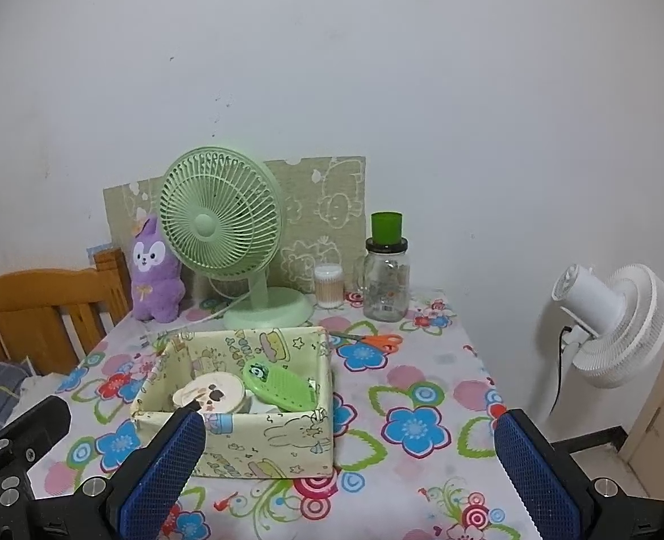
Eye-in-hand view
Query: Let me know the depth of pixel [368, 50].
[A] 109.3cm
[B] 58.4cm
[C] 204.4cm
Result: B
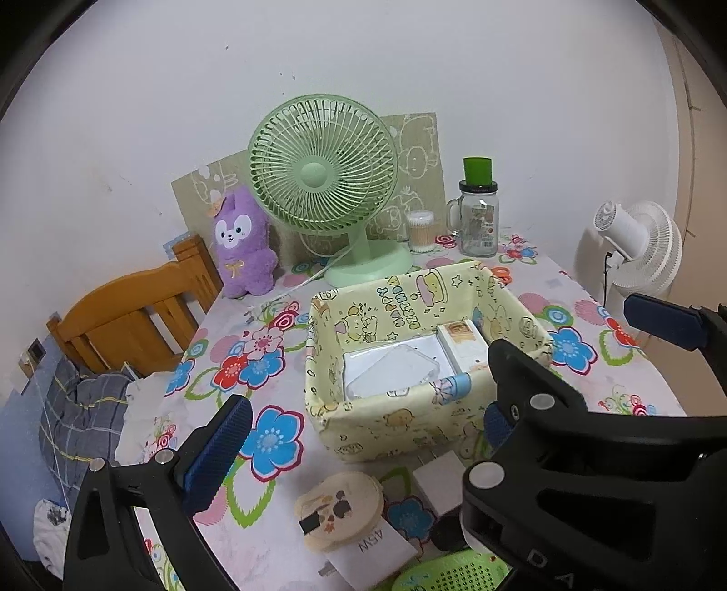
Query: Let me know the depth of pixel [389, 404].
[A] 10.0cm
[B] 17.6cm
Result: B
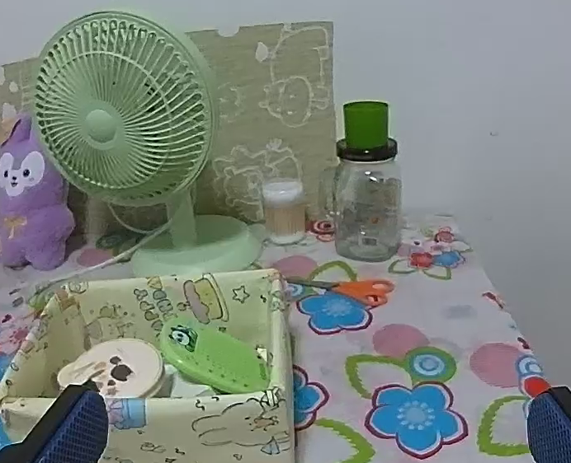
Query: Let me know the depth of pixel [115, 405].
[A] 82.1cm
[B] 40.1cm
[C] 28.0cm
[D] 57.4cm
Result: C
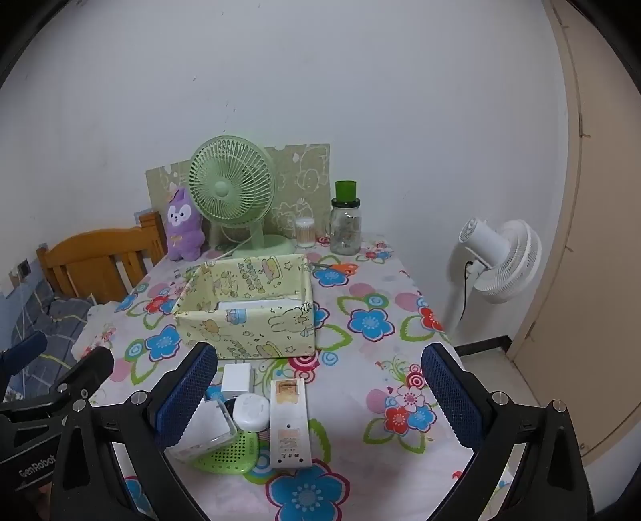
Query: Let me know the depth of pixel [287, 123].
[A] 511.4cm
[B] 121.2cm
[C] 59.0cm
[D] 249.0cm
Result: C
